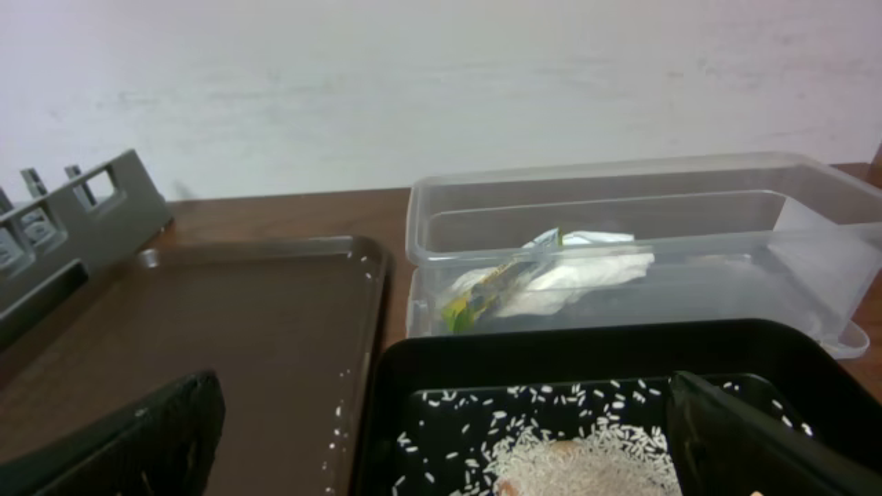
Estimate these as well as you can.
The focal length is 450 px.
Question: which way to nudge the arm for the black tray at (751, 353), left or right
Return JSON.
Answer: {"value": "right"}

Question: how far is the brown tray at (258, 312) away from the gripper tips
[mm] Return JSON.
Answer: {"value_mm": 339}

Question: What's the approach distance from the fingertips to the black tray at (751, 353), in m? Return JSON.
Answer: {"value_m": 0.161}

